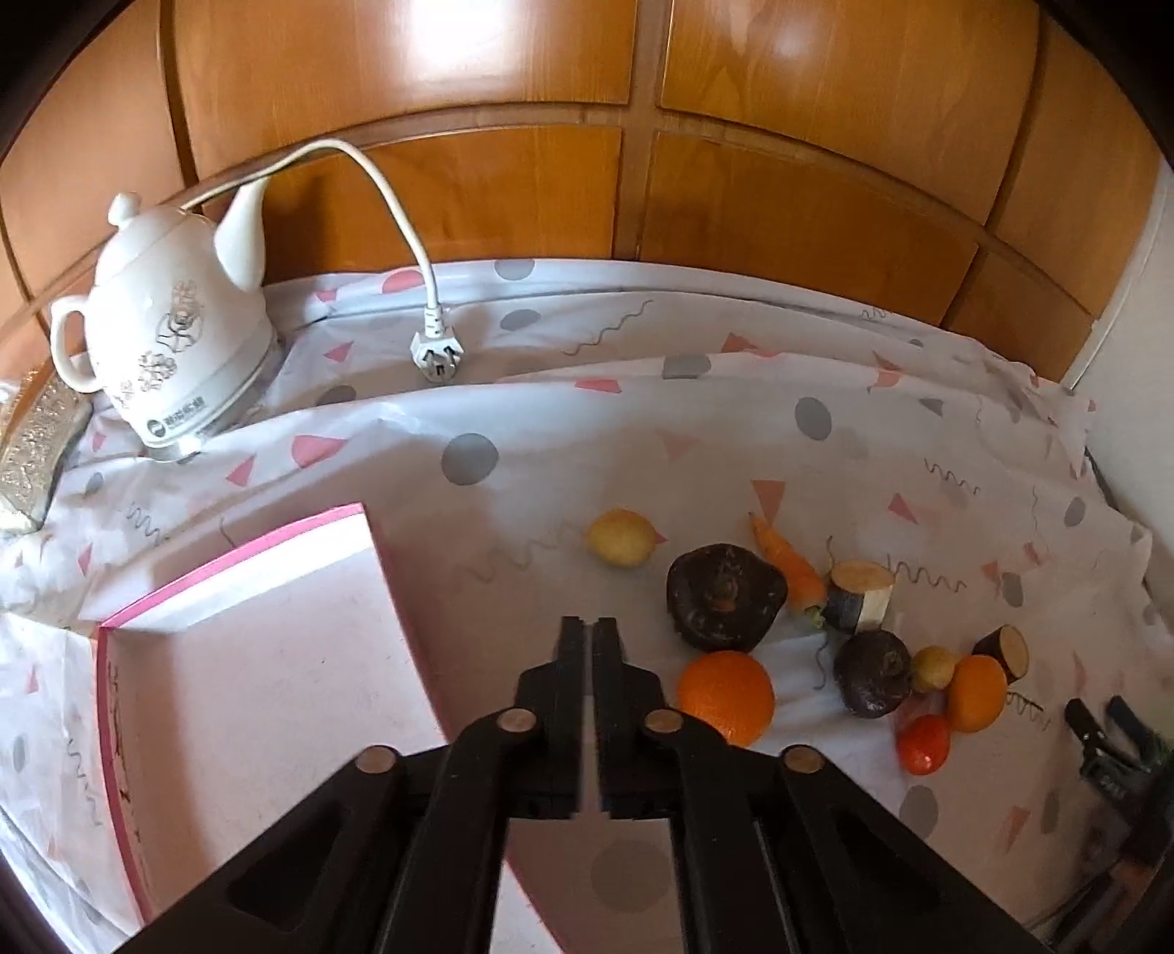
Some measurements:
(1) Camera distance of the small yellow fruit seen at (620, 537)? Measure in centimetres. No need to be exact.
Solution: 19 cm or so.
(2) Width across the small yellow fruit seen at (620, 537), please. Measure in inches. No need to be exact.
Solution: 1 in or so.
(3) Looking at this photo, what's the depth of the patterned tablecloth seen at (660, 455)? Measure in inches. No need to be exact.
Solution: Depth: 9 in.
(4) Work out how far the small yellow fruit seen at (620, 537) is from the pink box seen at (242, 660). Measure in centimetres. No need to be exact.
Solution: It's about 19 cm.
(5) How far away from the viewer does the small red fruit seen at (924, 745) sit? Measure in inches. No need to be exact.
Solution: It's 5 in away.
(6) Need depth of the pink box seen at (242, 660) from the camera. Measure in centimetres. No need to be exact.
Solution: Its depth is about 16 cm.
